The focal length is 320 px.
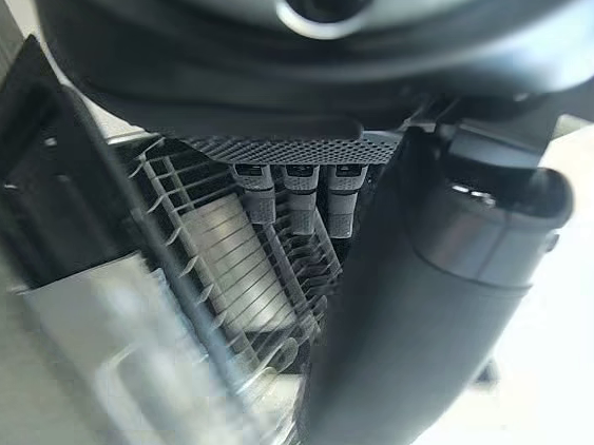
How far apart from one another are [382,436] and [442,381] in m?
0.024

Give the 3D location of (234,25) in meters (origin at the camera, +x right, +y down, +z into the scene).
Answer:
(-0.008, -0.027, 0.045)

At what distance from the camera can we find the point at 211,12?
0.044 meters

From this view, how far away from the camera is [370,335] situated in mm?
63

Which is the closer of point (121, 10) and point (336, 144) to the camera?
point (121, 10)

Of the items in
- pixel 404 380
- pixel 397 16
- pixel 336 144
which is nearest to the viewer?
pixel 397 16

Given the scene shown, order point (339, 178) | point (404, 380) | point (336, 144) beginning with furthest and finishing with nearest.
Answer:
point (339, 178), point (336, 144), point (404, 380)

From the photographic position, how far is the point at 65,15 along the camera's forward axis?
48mm

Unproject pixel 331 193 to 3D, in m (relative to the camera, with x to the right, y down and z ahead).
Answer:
(0.019, -0.015, 0.171)

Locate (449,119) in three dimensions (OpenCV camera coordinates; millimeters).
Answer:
(25, -17, 50)

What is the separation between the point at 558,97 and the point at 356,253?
0.141 ft

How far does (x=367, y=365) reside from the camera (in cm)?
6.6

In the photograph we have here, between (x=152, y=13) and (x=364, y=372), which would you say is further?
(x=364, y=372)

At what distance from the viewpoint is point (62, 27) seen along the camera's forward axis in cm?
5.0

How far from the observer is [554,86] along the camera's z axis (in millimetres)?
46

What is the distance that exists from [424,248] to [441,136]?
19mm

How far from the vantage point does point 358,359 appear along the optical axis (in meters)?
0.066

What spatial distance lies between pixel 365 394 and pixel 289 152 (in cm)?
7.2

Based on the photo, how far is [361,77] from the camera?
1.87 inches

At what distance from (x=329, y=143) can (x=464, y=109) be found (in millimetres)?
56

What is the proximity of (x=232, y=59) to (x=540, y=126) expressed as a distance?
48 mm

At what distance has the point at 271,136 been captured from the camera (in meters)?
0.065

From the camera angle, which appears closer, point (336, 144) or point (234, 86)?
point (234, 86)
